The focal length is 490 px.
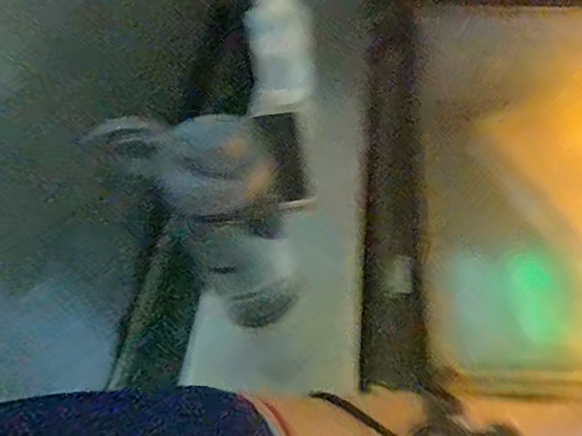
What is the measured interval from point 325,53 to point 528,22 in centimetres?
61.5

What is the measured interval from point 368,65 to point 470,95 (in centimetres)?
51.7

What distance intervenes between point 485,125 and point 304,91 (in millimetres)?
664

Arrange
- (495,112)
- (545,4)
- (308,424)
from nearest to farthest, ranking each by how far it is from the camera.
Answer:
1. (308,424)
2. (545,4)
3. (495,112)

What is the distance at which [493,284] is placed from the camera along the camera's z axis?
1.707 meters

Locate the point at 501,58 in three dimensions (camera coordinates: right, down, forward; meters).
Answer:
(0.491, -0.371, 1.040)

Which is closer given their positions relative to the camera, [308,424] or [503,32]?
[308,424]

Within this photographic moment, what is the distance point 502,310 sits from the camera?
1.681 meters

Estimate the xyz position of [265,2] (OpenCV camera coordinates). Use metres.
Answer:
(-0.034, -0.279, 0.613)

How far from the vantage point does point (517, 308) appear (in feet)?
5.437

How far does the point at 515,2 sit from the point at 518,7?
17mm

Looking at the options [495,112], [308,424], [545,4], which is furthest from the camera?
[495,112]

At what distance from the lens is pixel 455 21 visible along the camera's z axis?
3.221 ft

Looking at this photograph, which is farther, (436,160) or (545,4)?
(436,160)

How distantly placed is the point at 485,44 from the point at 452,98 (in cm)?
15.3

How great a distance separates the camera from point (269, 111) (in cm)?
72.5

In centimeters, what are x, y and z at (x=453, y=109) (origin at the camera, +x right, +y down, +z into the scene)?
(40.6, -26.8, 114.7)

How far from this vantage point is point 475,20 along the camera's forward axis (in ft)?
3.207

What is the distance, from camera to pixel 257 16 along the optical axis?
624mm

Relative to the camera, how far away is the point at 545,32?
0.995 metres

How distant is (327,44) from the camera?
0.665 metres

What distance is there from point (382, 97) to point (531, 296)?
1.192 m
